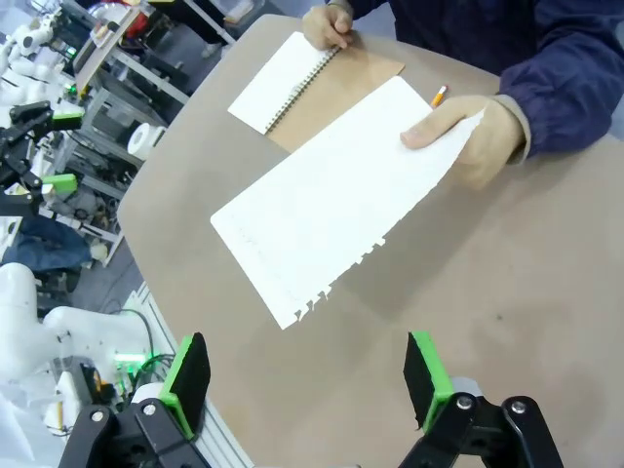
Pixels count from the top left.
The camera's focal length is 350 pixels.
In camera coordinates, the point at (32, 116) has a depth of 31.0cm.
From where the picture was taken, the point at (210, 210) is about 57.5cm away.
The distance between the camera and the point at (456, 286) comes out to 34.5cm.
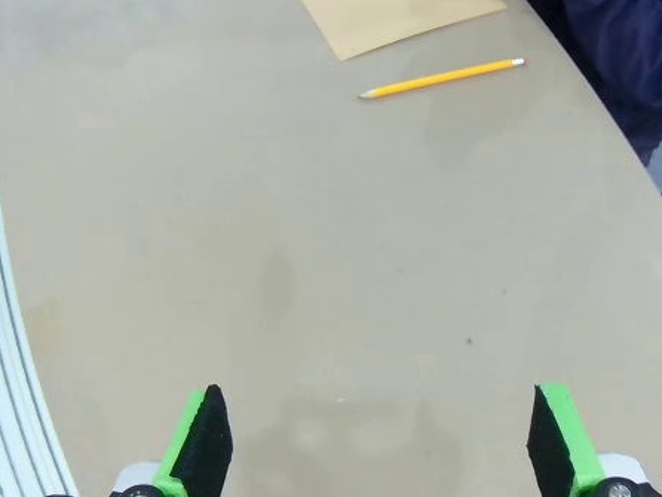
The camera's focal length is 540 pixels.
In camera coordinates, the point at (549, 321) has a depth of 42.2cm.
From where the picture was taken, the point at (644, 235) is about 45.0cm away.
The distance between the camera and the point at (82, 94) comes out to 48.9cm.
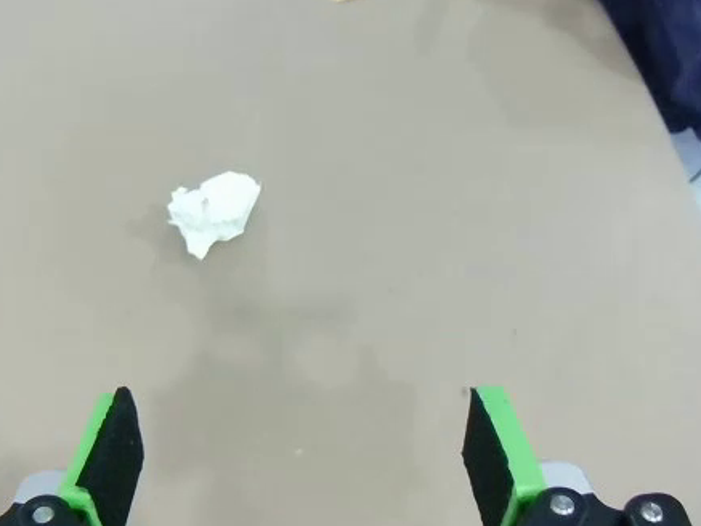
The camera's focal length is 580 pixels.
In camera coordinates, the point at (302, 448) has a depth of 34.5cm.
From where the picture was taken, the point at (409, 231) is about 38.0cm away.
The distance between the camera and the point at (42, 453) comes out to 31.8cm.
